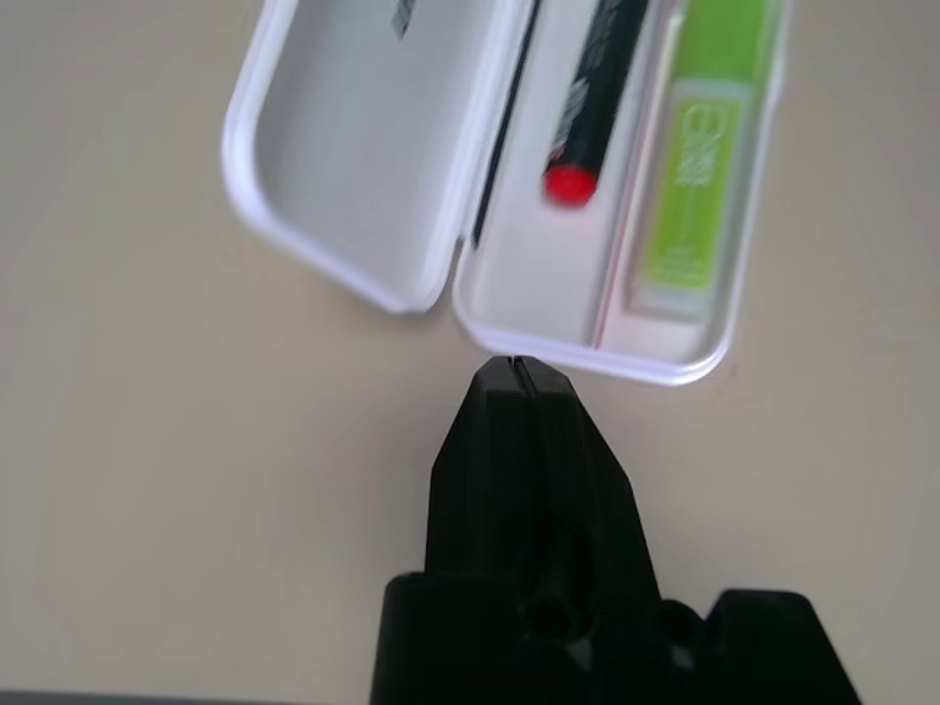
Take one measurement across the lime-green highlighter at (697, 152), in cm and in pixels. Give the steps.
True span ≈ 3.0 cm
Opposite edges: (656, 145), (750, 163)
Span in pixels = sqrt((750 - 656)^2 + (163 - 145)^2) = 96 px
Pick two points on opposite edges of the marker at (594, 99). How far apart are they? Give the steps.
True span ≈ 1.7 cm
Opposite edges: (569, 92), (617, 106)
Span in pixels = sqrt((617 - 569)^2 + (106 - 92)^2) = 50 px
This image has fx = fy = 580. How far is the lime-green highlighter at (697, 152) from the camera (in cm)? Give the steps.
Depth = focal length * true span / span in pixels = 580 * 3.0 / 96 = 18.1 cm
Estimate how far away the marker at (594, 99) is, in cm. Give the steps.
Depth = focal length * true span / span in pixels = 580 * 1.7 / 50 = 19.7 cm
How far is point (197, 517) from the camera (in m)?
0.204
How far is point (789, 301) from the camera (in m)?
0.177
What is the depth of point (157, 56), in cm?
26.0
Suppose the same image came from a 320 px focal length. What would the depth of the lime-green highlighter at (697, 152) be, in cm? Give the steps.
Depth = focal length * true span / span in pixels = 320 * 3.0 / 96 = 10.0 cm
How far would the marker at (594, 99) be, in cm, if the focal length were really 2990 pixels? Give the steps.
Depth = focal length * true span / span in pixels = 2990 * 1.7 / 50 = 101.7 cm
